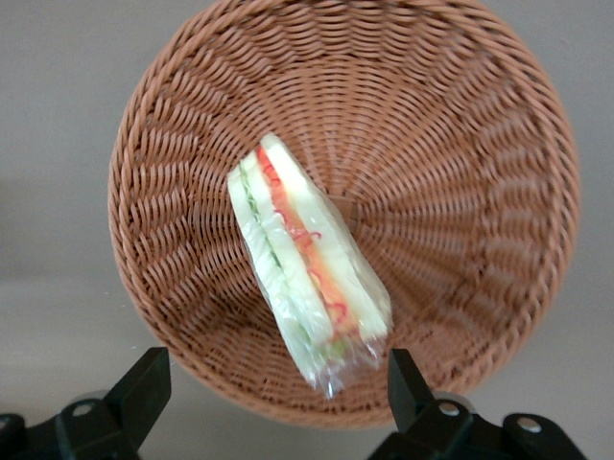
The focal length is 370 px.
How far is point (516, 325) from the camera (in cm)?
24.2
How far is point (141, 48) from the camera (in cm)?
26.8
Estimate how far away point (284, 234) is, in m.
0.206
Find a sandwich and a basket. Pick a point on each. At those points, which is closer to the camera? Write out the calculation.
Sandwich: pixel (307, 268), depth ≈ 19.9 cm
Basket: pixel (460, 144), depth ≈ 25.8 cm
Depths: 19.9 < 25.8
Closer to the camera: sandwich
